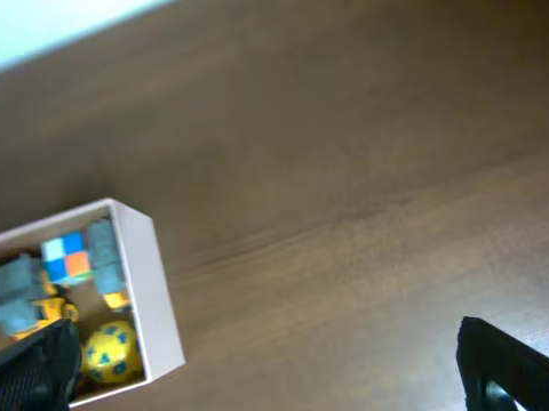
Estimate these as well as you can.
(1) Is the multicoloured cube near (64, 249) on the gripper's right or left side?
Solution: left
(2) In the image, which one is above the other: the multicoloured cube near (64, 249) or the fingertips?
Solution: the multicoloured cube near (64, 249)
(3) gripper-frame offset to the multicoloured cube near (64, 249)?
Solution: 22.8 cm left / 15.5 cm down / 29.6 cm forward
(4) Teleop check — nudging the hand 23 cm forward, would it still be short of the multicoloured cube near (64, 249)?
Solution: yes
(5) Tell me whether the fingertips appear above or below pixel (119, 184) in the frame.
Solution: below
